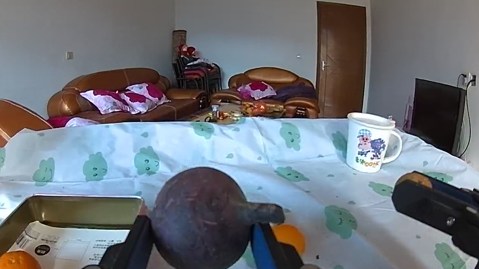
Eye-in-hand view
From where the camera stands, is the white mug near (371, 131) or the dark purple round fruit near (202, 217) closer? The dark purple round fruit
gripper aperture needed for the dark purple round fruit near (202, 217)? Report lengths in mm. 44 mm
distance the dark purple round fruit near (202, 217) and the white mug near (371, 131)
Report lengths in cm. 42.7 cm
